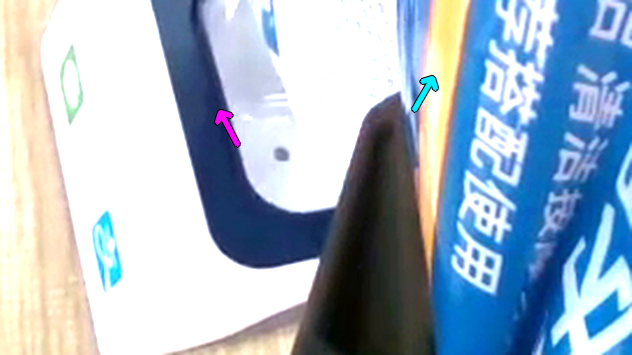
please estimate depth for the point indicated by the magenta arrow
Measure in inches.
approx. 7.0 inches

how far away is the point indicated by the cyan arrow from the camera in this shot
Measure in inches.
approx. 3.1 inches

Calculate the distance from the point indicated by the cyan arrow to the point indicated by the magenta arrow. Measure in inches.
approx. 4.2 inches

